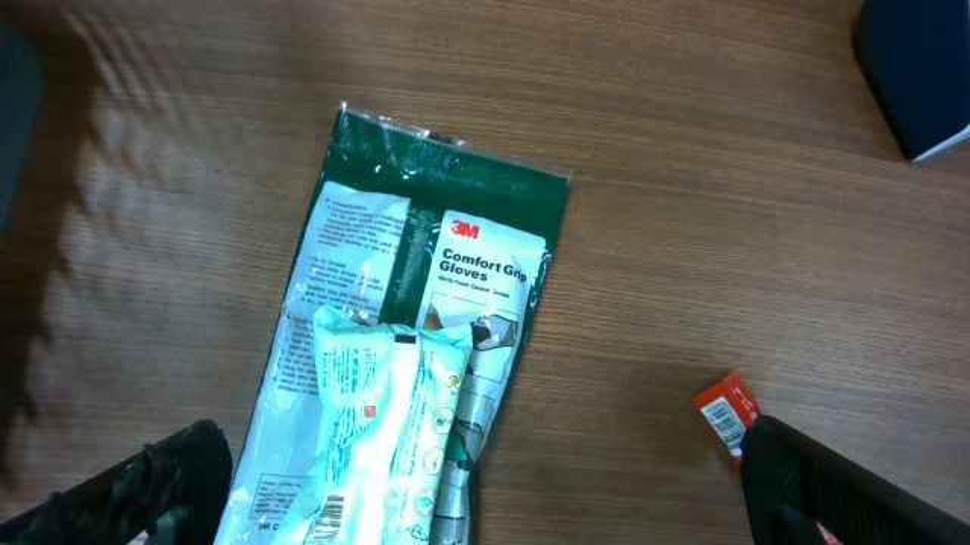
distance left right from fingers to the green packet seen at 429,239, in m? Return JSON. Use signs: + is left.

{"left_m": 0.031}

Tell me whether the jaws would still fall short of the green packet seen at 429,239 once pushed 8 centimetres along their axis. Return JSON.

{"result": true}

